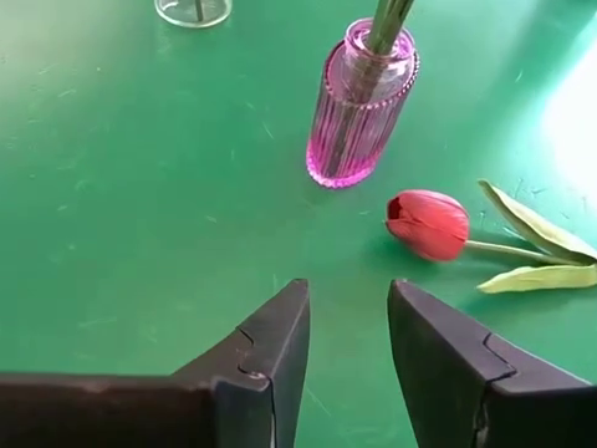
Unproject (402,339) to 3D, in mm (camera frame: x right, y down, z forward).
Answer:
(23, 26, 90)

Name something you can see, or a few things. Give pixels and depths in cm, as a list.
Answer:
- smooth rounded red bud (428, 224): 21.9 cm

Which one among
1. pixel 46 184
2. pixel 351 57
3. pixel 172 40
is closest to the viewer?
pixel 351 57

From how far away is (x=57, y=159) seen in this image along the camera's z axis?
9.53 inches

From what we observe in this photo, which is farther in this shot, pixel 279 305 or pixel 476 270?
pixel 476 270

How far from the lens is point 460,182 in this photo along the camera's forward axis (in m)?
0.279

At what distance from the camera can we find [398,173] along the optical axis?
27.5 cm

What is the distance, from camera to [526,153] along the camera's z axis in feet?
0.998

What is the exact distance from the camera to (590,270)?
0.244 m

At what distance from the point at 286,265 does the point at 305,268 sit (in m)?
0.011

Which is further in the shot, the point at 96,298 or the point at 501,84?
the point at 501,84

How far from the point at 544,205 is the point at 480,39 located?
0.616ft

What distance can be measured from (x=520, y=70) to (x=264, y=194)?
0.900 feet

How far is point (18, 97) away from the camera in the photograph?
0.858 ft

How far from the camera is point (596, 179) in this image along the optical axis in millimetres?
301

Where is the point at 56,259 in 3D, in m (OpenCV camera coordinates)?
(-0.127, 0.019, 0.211)

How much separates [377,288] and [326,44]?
0.711ft

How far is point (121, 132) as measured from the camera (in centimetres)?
25.9
